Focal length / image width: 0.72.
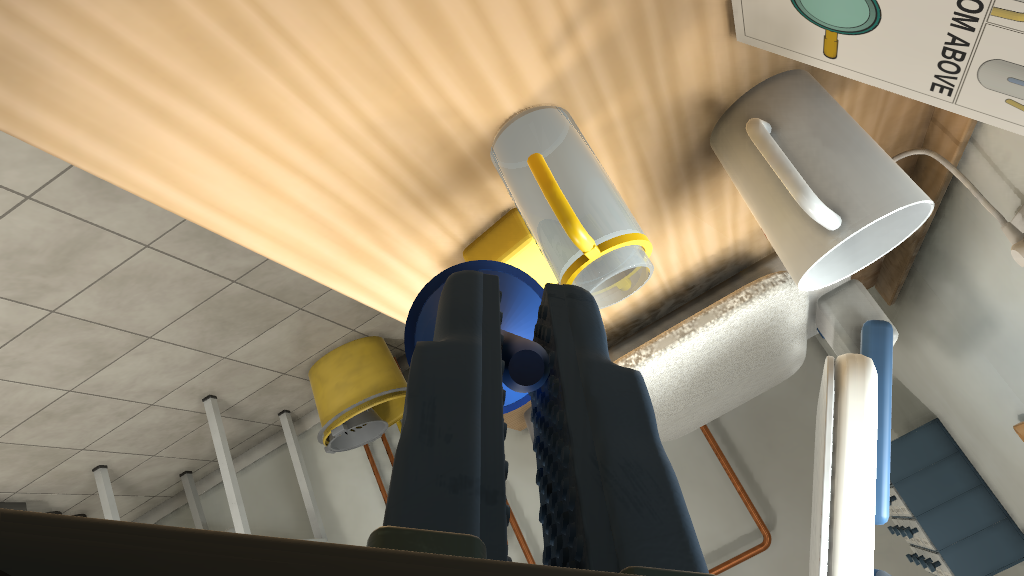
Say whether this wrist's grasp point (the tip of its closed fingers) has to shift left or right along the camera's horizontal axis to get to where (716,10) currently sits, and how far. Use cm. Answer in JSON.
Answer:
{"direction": "right", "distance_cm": 12.9}

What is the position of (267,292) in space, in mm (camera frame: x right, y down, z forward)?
(-707, 13, 2159)

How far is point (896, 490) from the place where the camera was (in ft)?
5.05

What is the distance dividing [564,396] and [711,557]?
249.1 cm

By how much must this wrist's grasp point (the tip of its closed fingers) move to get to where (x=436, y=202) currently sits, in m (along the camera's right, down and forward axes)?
(-0.053, -0.066, 0.365)

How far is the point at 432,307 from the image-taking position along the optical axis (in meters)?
0.22

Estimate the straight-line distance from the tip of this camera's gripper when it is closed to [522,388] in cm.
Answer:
2.9

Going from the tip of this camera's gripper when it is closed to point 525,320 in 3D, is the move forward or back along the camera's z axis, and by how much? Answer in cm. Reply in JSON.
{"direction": "forward", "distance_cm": 5.8}

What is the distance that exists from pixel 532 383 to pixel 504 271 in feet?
0.35

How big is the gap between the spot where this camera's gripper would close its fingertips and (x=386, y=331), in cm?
260.3

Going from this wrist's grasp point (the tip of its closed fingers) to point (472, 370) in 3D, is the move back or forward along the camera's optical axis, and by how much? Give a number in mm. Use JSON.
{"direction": "back", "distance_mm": 39}

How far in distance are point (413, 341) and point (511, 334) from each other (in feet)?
0.27

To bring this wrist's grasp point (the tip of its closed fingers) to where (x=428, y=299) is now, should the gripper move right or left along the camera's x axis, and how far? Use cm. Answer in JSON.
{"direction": "left", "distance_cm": 2.5}

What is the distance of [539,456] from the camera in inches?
4.87

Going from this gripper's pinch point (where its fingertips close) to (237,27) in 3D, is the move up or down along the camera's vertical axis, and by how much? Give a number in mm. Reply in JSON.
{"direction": "up", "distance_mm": 122}

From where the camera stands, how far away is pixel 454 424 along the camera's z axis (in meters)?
0.10

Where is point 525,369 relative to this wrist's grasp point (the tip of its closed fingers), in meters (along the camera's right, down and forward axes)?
(0.002, 0.007, -0.029)

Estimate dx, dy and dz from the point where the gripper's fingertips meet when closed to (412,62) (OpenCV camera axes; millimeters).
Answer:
(-53, -126, 243)

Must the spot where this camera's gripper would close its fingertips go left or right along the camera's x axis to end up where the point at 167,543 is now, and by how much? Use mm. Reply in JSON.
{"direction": "left", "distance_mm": 28}

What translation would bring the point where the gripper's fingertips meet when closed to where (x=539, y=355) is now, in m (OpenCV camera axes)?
(0.004, 0.005, -0.028)
